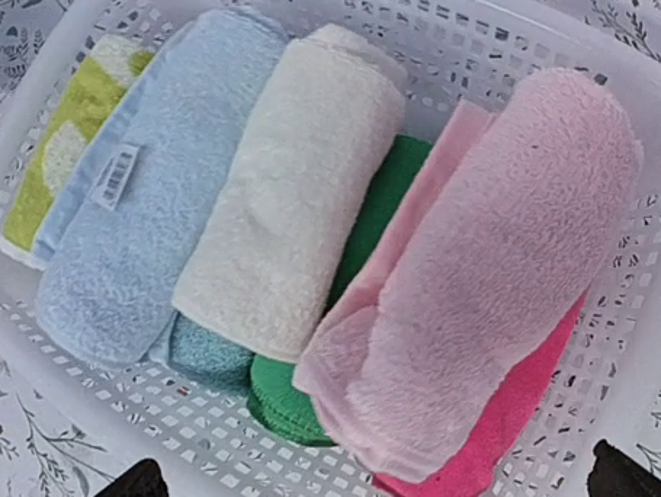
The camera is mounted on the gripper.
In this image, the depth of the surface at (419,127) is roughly 0.300 meters.
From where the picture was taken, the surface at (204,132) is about 0.208 meters away.
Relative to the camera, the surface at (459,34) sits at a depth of 0.228 meters.
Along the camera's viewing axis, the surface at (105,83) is 0.235 meters out.
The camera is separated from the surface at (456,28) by 0.223 meters.
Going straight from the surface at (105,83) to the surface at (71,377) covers 0.149 meters.
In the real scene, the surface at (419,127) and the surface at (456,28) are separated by 0.084 meters, point to point.
